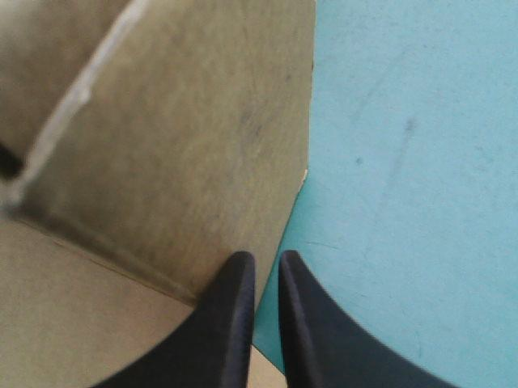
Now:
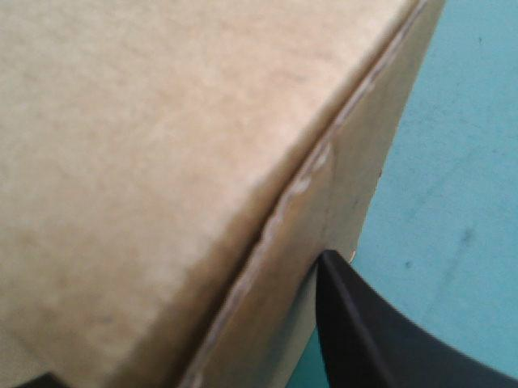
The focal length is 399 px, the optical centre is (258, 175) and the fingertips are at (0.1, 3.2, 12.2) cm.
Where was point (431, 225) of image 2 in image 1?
[377, 122]
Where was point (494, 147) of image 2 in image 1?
[424, 42]
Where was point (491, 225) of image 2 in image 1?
[431, 112]
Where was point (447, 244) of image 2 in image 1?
[392, 136]
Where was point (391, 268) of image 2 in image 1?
[344, 167]
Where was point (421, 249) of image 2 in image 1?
[369, 145]
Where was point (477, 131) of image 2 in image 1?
[407, 31]
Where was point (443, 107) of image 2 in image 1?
[372, 14]
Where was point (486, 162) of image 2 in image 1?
[419, 57]
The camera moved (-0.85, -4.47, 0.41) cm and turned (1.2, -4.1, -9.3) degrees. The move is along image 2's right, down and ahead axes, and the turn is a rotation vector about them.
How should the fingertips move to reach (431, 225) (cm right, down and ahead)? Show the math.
Same point in image 1: (377, 122)
Lens distortion: small
Corrected for the turn = (377, 122) rotated by (-1.2, 4.1, 9.3) degrees = (415, 152)
Shift in y = 152 - 225 = -73 px
Pixels from centre = 152 - 175 = -23 px
Depth = (focal length · move down - pixels from centre · move ahead) / shift = (399 · (-4.47) - (-23) · 0.41) / (-73) = (-1783.53 - (-9.43)) / (-73) = -1774.1 / (-73) = 24.3 cm
Right of the camera = (x - centre x) · depth / focal length = (431 - 258) · 24.3 / 399 = 10.5 cm
Down from the camera = (y - centre y) · depth / focal length = (225 - 175) · 24.3 / 399 = 3.0 cm
From the fingertips = (right, down, depth) - fingertips = (10.5, 3.0, 24.3) - (0.1, 3.2, 12.2) = (10.4, -0.2, 12.1) cm
Is that point where the fingertips would close? no
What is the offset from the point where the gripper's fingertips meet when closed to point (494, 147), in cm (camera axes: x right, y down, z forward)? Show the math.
Same point in image 1: (424, 42)
Lens distortion: small
Corrected for the turn = (424, 42) rotated by (-1.2, 4.1, 9.3) degrees = (477, 78)
Shift in y = 78 - 147 = -69 px
Pixels from centre = 78 - 175 = -97 px
Depth = (focal length · move down - pixels from centre · move ahead) / shift = (399 · (-4.47) - (-97) · 0.41) / (-69) = (-1783.53 - (-39.77)) / (-69) = -1743.76 / (-69) = 25.3 cm
Right of the camera ≈ 14.8 cm
Down from the camera ≈ -1.7 cm
From the fingertips = (right, down, depth) - fingertips = (14.8, -1.7, 25.3) - (0.1, 3.2, 12.2) = (14.7, -4.9, 13.1) cm
Is that point where the fingertips would close? no
